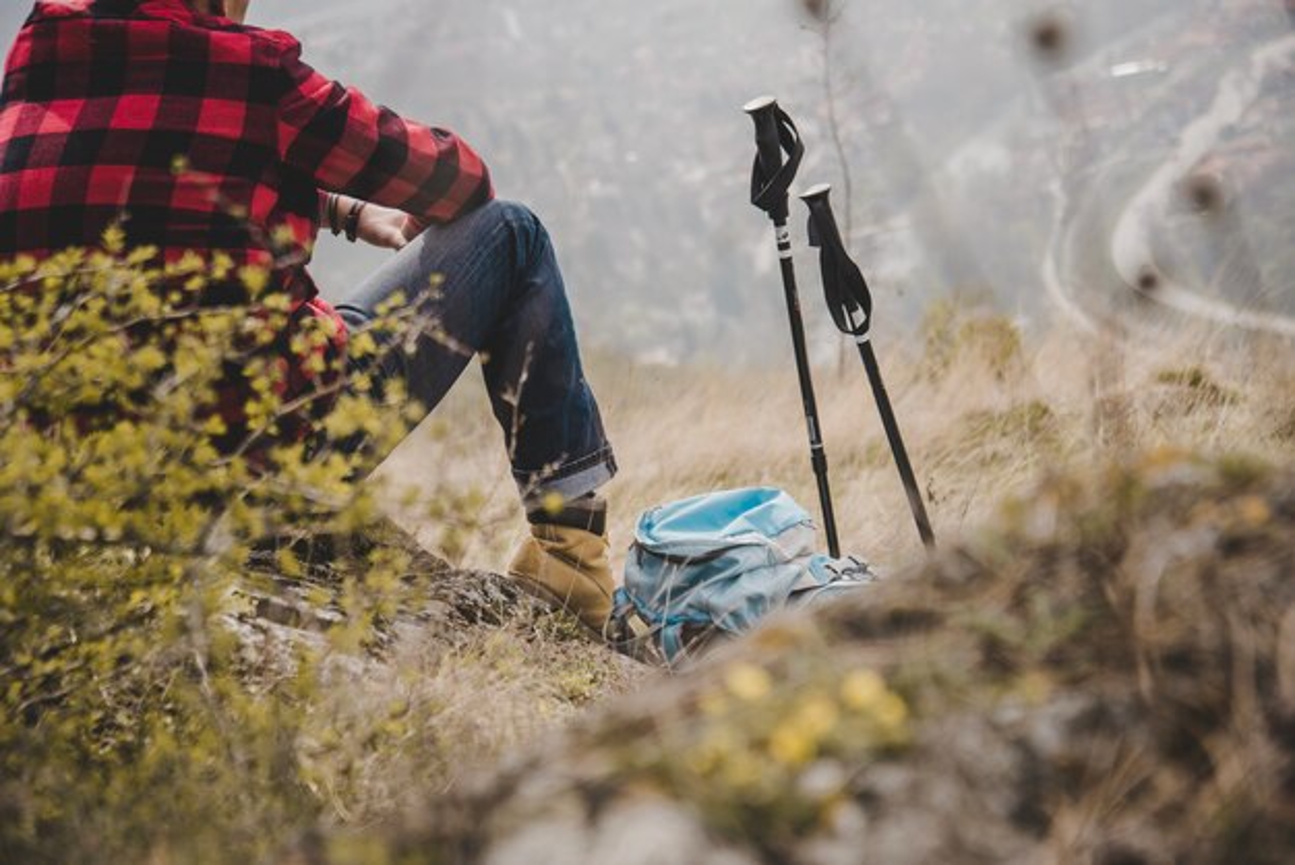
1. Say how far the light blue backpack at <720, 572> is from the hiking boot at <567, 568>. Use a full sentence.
Measured in 3D, the distance from the light blue backpack at <720, 572> to the hiking boot at <567, 568> is 0.19 meters.
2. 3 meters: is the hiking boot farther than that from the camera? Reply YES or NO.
NO
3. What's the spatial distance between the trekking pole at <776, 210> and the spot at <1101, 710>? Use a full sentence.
The trekking pole at <776, 210> and the spot at <1101, 710> sit about 1.08 meters from each other.
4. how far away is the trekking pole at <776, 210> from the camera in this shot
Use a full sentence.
Along the camera's viewing axis, the trekking pole at <776, 210> is 1.76 meters out.
